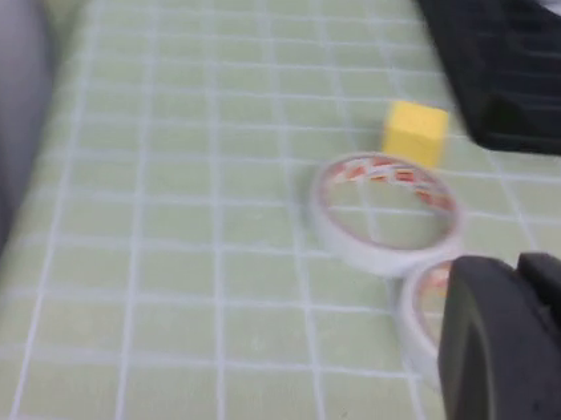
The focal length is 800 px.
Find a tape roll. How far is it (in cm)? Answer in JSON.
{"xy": [374, 257], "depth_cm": 46.3}
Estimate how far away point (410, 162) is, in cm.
52.6
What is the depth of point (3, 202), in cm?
98.2
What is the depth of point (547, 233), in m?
0.507
